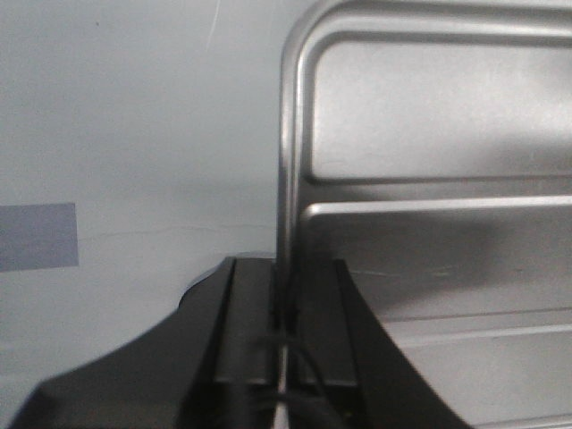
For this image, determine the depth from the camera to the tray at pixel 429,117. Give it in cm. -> Approximately 12.0 cm.
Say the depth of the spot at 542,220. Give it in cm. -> Approximately 12.9 cm.
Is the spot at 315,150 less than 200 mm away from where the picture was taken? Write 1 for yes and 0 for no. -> 1
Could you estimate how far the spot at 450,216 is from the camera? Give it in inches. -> Approximately 4.9 in.
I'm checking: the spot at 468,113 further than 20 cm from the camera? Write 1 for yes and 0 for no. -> 0
